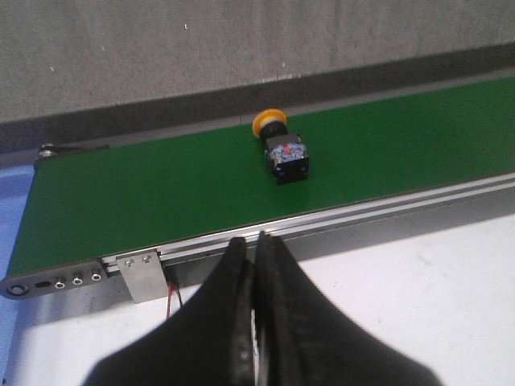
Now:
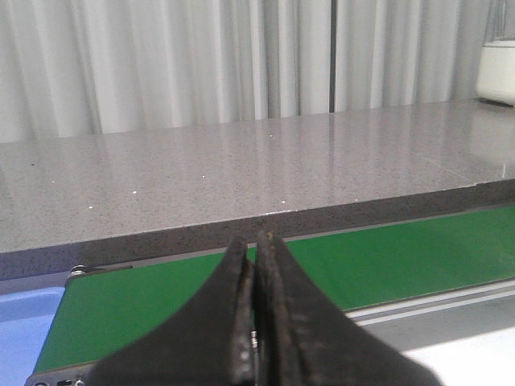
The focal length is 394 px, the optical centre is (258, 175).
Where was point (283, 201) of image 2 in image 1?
[283, 63]
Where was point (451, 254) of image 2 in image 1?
[477, 132]
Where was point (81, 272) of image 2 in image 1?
[51, 152]
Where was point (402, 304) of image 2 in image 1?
[416, 194]
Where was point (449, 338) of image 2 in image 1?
[458, 221]
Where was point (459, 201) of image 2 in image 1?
[492, 60]
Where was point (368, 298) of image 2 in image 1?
[379, 188]
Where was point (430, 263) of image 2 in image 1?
[452, 143]
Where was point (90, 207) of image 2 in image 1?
[52, 68]
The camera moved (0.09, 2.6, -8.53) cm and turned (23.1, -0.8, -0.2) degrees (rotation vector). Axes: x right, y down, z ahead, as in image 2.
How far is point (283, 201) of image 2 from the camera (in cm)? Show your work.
Match in image 1: (283, 63)
Lens distortion: small
Corrected for the turn = (283, 63) rotated by (-23.1, 0.8, 0.2) degrees = (288, 225)
Disparity in y = 225 - 201 = 24 px
Pixels from centre = 225 - 175 = 50 px
Depth = (focal length * move down - pixels from centre * move ahead) / disparity = (394 * 2.6 - 50 * (-8.53)) / 24 = (1024.4 - (-426.5)) / 24 = 1450.9 / 24 = 60.5 cm
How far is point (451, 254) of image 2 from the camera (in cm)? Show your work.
Match in image 1: (477, 132)
Lens distortion: small
Corrected for the turn = (477, 132) rotated by (-23.1, 0.8, 0.2) degrees = (493, 296)
Disparity in x = 493 - 451 = 42 px
Pixels from centre = 493 - 258 = 235 px
Depth = (focal length * move right - pixels from centre * move ahead) / disparity = (394 * 0.09 - 235 * (-8.53)) / 42 = (35.46 - (-2004.55)) / 42 = 2040.01 / 42 = 48.6 cm
